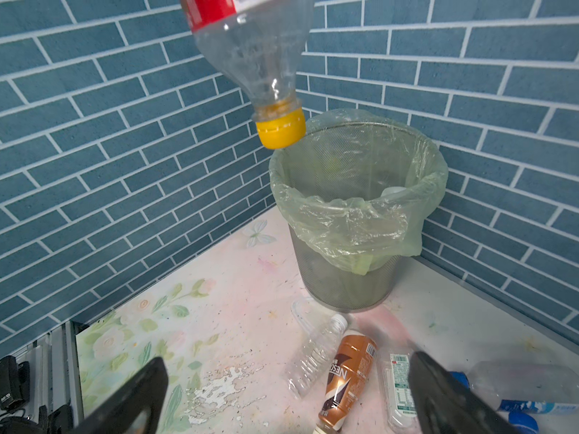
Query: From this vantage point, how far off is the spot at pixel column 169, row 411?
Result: By my estimate, the spot at pixel column 169, row 411 is 41.9 cm from the camera.
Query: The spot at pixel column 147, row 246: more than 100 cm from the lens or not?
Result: no
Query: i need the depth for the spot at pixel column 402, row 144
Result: From the lens, the spot at pixel column 402, row 144 is about 45.6 cm away.
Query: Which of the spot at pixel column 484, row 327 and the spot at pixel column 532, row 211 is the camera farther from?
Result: When the spot at pixel column 484, row 327 and the spot at pixel column 532, row 211 are compared by camera distance, the farther is the spot at pixel column 484, row 327.
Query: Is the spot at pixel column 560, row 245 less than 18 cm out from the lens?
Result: no
